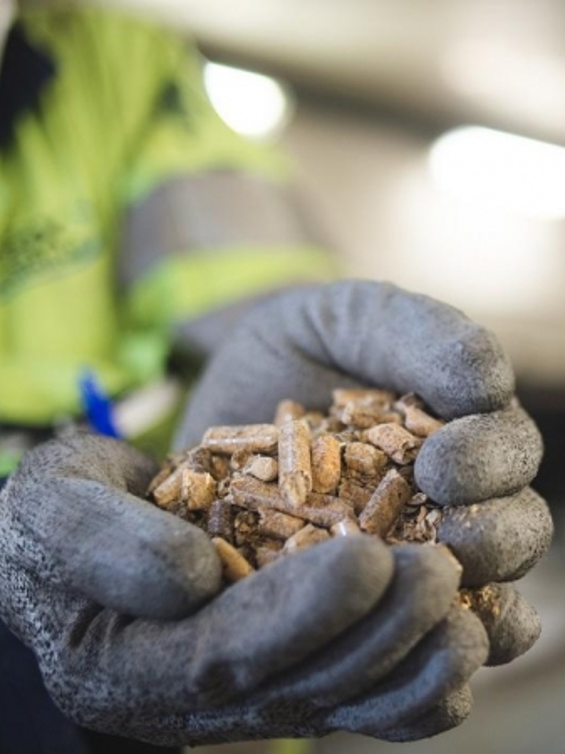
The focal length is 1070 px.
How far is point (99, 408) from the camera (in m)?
0.411
